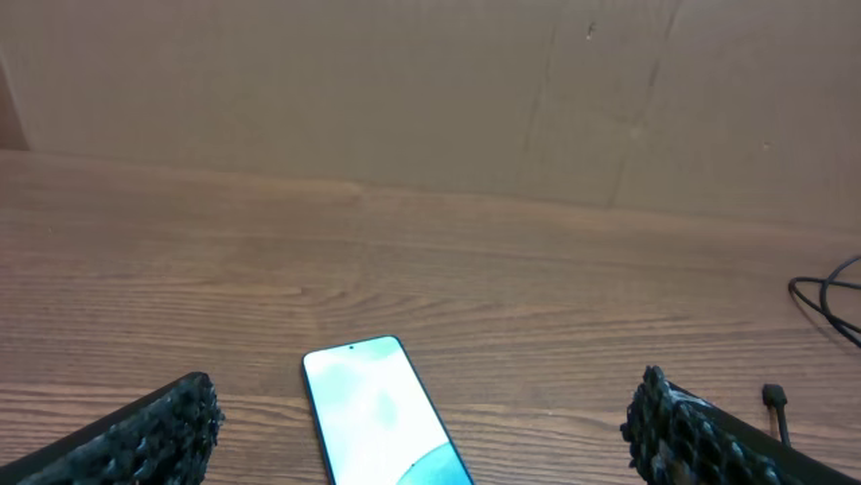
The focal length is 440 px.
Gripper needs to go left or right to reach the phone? My answer: left.
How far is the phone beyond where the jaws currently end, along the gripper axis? Around 11.1 cm forward.
